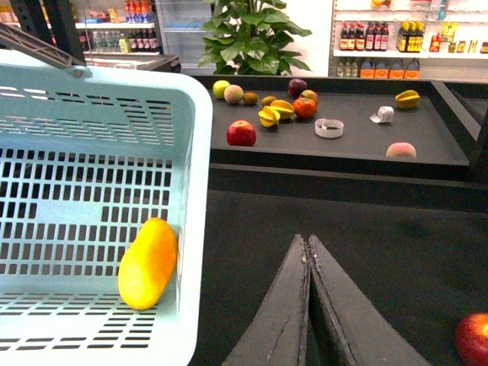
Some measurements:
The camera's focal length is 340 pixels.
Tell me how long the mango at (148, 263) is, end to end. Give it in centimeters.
10.6 cm
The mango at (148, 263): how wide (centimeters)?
6.4 cm
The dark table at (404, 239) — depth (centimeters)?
70.7 cm
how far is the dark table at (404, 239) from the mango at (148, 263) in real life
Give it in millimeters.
531 mm
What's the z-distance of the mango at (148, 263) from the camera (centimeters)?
39.7 cm
